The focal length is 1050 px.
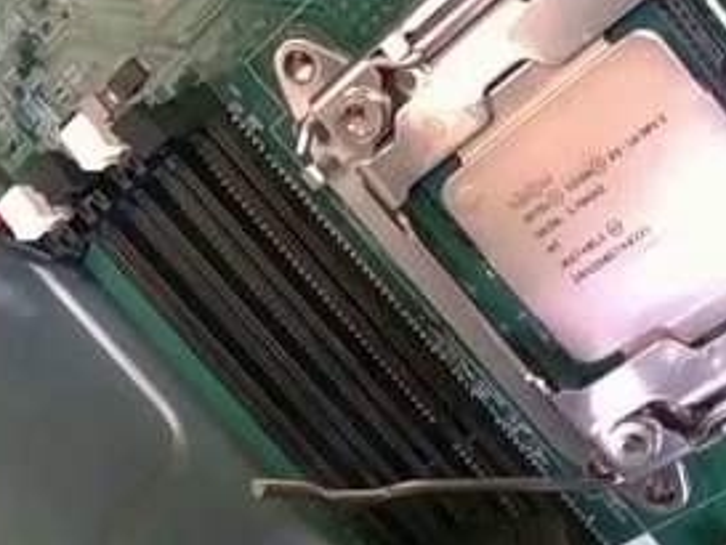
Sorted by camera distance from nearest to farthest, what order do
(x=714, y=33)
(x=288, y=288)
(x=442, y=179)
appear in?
1. (x=714, y=33)
2. (x=442, y=179)
3. (x=288, y=288)

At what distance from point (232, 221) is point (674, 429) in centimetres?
8.2

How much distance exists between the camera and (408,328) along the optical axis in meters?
0.184

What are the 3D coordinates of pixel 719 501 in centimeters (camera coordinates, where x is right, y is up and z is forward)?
(6.2, -4.0, 17.7)

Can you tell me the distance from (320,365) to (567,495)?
0.051 meters

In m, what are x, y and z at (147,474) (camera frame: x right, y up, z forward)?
(-0.039, -0.037, 0.192)

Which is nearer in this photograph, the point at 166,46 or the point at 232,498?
the point at 166,46

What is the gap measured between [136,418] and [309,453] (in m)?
0.033

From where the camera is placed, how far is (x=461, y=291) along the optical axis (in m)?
0.172

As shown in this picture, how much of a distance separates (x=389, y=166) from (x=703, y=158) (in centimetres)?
4.8

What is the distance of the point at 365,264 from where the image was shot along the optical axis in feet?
0.602

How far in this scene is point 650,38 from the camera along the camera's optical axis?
143 millimetres

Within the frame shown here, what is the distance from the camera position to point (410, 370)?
186 millimetres

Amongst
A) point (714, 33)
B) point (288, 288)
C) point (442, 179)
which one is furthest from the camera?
point (288, 288)

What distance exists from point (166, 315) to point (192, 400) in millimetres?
19

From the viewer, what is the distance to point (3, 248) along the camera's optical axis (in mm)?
193

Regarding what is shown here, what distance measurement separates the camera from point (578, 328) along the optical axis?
0.541ft

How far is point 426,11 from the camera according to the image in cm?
15.6

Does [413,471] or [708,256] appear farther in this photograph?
[413,471]

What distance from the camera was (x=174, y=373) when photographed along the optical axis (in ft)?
0.673

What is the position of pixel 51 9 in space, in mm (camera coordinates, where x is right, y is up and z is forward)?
(-54, 46, 185)

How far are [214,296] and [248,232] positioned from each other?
0.050 feet
